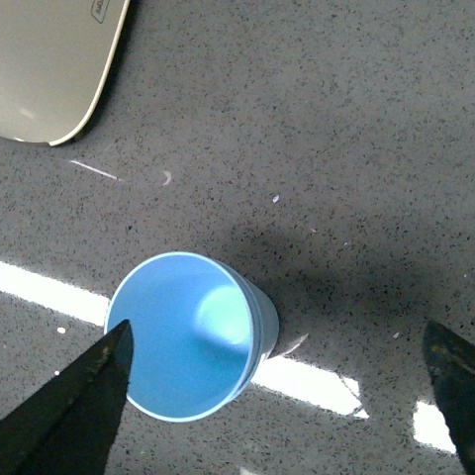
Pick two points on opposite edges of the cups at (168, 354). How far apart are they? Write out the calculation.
Physical size ≈ 7.8 cm
Edges: (132, 403), (232, 269)
Apparent size = √((232 - 132)² + (403 - 269)²) = 167 px
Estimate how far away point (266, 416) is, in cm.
25.6
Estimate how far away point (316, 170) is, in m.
0.27
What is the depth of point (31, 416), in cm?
6.6
